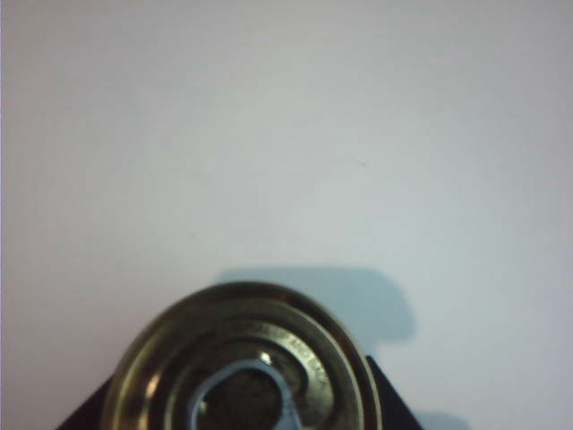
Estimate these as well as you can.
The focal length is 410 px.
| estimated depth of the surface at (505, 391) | 14.2cm. |
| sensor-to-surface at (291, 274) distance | 16.9cm. |
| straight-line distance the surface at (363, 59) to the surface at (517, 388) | 17.0cm. |
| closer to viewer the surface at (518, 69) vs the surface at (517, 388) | The surface at (517, 388). |
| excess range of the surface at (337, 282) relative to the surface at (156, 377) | 8.2cm. |
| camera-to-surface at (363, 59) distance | 22.2cm. |
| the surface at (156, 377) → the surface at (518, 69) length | 21.9cm. |
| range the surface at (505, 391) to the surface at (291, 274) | 8.7cm. |
